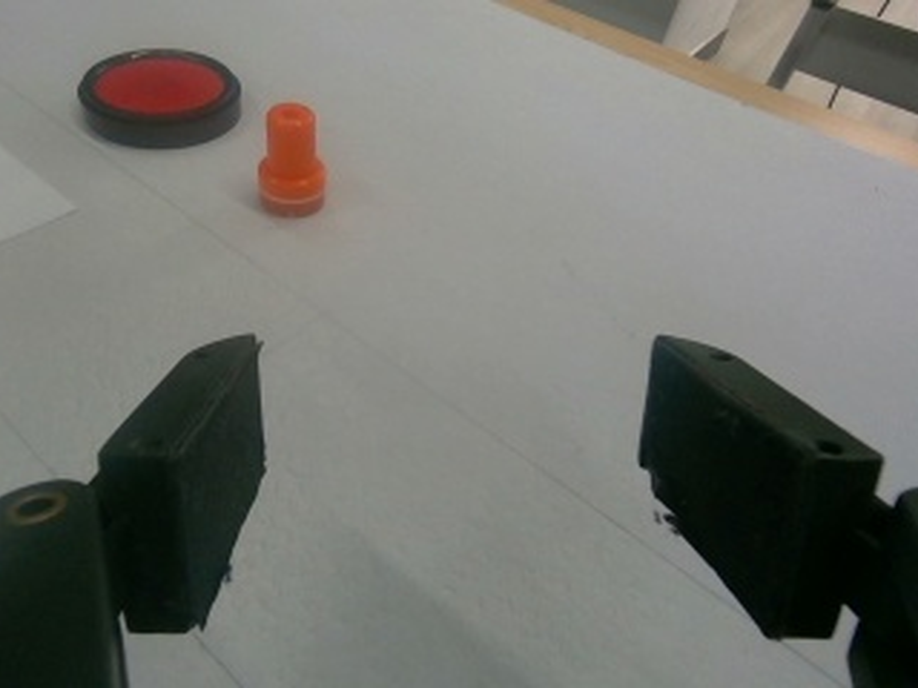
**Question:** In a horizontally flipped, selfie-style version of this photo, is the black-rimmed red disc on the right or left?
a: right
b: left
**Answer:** a

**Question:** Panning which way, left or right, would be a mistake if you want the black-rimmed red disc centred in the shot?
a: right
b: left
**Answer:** a

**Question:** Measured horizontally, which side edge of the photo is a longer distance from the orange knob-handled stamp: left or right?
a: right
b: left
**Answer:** a

